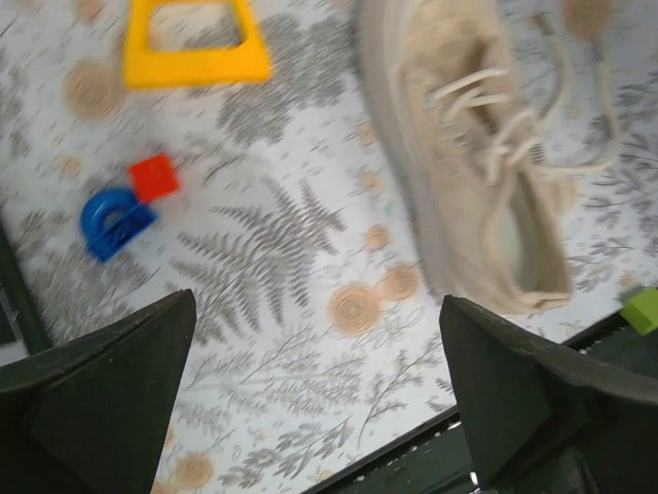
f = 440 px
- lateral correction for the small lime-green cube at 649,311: Right: 10.5 in
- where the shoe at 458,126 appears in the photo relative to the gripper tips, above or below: Above
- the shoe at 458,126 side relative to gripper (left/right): Right
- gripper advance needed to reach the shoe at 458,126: 5.9 in
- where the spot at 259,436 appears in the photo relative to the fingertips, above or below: Below
